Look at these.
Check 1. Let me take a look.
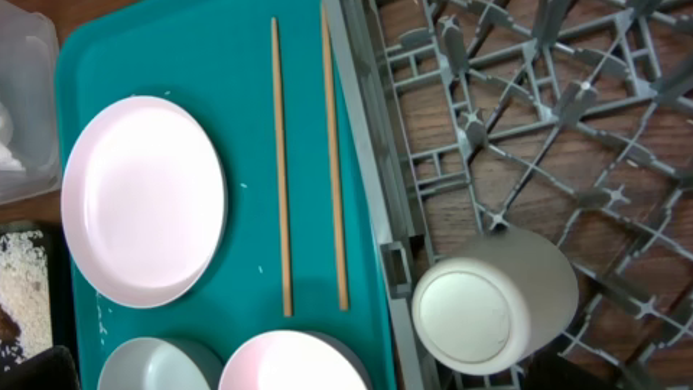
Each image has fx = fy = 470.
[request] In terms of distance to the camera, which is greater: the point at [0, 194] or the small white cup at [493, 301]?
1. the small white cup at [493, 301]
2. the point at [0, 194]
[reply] 2.
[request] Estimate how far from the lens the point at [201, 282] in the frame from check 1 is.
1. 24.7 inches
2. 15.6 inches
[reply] 2.
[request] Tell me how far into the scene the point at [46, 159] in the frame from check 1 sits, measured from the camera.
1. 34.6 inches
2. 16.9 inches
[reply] 2.
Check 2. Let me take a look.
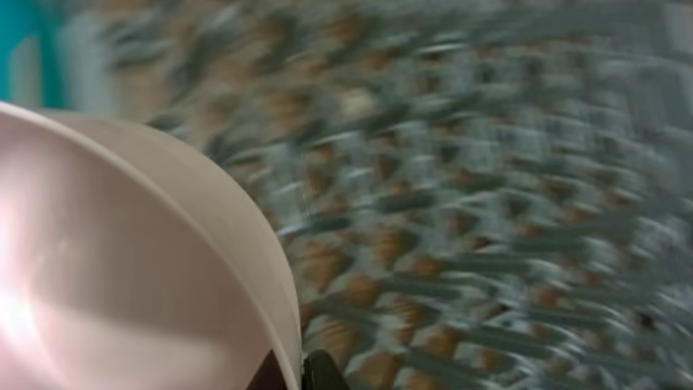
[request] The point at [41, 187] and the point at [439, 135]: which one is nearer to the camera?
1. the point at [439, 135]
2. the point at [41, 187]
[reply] 2.
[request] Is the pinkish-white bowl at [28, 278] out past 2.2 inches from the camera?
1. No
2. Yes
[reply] 2.
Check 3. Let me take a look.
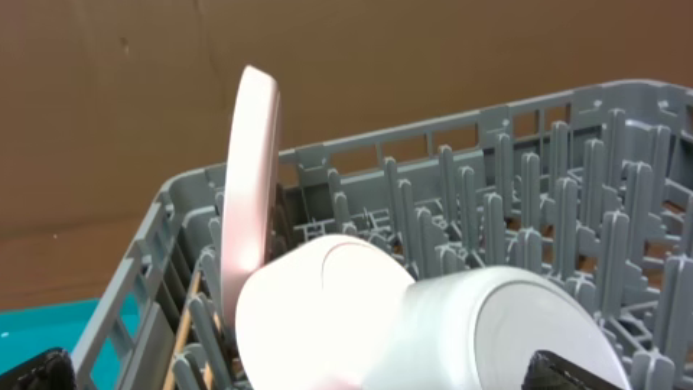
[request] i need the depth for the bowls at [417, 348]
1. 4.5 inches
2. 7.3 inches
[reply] 2.
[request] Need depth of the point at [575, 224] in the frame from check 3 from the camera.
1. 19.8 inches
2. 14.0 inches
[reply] 2.
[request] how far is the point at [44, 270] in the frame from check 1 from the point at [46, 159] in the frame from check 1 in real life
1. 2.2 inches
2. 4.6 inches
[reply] 2.
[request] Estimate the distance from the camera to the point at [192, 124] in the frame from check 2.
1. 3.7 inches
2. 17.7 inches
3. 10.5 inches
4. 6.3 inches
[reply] 3.
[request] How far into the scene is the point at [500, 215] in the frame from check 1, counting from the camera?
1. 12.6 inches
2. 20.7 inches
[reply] 1.
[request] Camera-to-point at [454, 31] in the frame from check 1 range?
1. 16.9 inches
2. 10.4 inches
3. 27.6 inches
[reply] 2.
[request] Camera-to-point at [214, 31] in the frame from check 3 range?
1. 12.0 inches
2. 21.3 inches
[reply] 2.
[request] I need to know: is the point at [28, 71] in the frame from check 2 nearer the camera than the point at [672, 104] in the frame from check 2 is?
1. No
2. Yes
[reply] 2.
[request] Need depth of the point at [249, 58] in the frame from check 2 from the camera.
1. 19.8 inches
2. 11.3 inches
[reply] 2.
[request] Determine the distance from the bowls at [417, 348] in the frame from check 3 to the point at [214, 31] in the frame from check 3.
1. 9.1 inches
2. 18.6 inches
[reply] 2.
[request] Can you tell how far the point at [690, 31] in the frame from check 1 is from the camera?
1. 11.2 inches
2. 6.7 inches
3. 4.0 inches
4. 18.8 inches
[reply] 1.
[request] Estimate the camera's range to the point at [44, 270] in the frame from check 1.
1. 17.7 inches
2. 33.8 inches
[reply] 1.
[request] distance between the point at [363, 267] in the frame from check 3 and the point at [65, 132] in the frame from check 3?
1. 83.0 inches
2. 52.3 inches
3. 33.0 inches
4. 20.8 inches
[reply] 4.
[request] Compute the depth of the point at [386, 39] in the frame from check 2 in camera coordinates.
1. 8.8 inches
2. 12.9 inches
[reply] 2.
